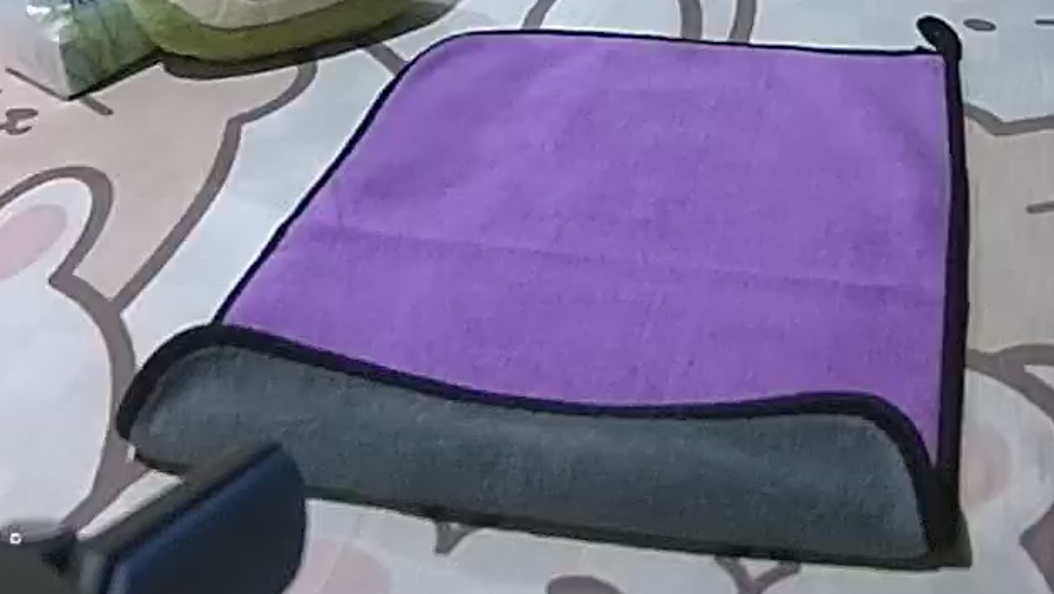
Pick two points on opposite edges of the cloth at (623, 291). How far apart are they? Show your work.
Actual span ≈ 29.5 cm
Opposite edges: (249, 274), (961, 308)
Apparent span = sqrt((961 - 249)^2 + (308 - 274)^2) = 713 px
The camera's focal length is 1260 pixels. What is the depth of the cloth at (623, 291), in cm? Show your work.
Distance from the camera = focal length * actual span / apparent span = 1260 * 29.5 / 713 = 52.1 cm
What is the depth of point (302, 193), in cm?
57.0
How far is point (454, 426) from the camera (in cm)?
41.9
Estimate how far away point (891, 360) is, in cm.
45.9
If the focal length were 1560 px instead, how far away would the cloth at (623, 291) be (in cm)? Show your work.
Distance from the camera = focal length * actual span / apparent span = 1560 * 29.5 / 713 = 64.5 cm
